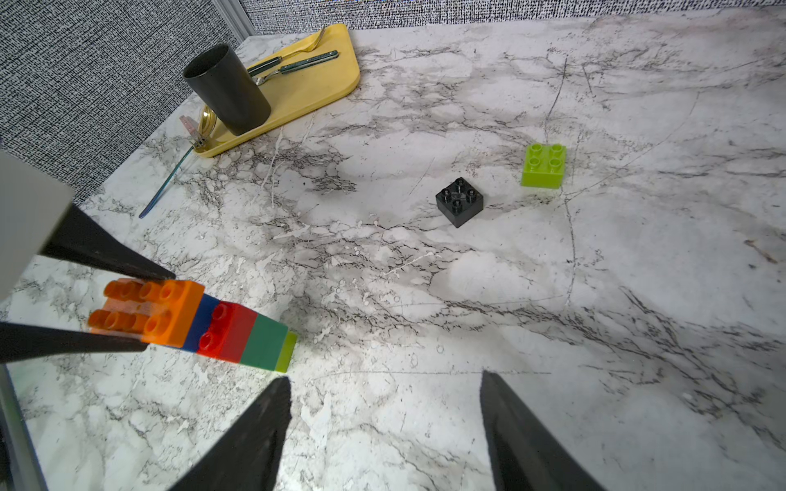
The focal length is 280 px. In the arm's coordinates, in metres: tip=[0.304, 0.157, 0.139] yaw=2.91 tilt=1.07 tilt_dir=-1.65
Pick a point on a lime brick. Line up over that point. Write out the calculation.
Lime brick: pixel (544, 159)
Where the gripper would land: (435, 415)
Offset right in the picture: about 0.121 m
Offset up in the picture: about 0.185 m
Picture right, in the arm's axes = (cos(yaw), sin(yaw)) = (cos(2.91), sin(2.91)) = (-0.973, 0.230)
Picture up, in the arm's axes = (-sin(yaw), cos(yaw)) = (-0.230, -0.973)
Move = offset right * picture right + offset up * picture up = 0.121 * (-0.973, 0.230) + 0.185 * (-0.230, -0.973) = (-0.160, -0.152) m
New position = tip + move = (0.304, 0.157) + (-0.160, -0.152) = (0.144, 0.005) m
Distance to move = sqrt((-0.160)^2 + (-0.152)^2) = 0.221 m
Lined up to begin with (within 0.02 m)? 0.221 >= 0.02, so no
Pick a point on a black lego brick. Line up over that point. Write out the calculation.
Black lego brick: pixel (459, 200)
Where the gripper would land: (435, 415)
Offset right in the picture: about 0.042 m
Offset up in the picture: about 0.158 m
Picture right, in the arm's axes = (cos(yaw), sin(yaw)) = (cos(2.91), sin(2.91)) = (-0.973, 0.230)
Picture up, in the arm's axes = (-sin(yaw), cos(yaw)) = (-0.230, -0.973)
Move = offset right * picture right + offset up * picture up = 0.042 * (-0.973, 0.230) + 0.158 * (-0.230, -0.973) = (-0.077, -0.144) m
New position = tip + move = (0.304, 0.157) + (-0.077, -0.144) = (0.227, 0.013) m
Distance to move = sqrt((-0.077)^2 + (-0.144)^2) = 0.163 m
Lined up to begin with (within 0.02 m)? 0.163 >= 0.02, so no
